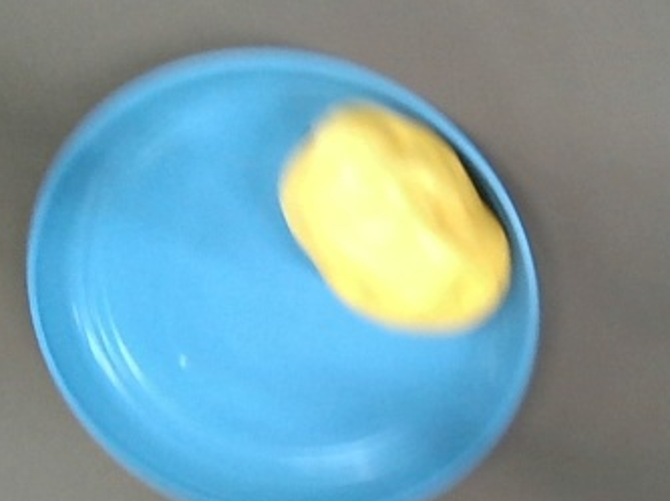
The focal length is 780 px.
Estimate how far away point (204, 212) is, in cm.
30.4
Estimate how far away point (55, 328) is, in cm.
31.3
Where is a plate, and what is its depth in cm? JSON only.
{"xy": [196, 337], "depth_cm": 32.5}
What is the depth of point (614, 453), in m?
0.351
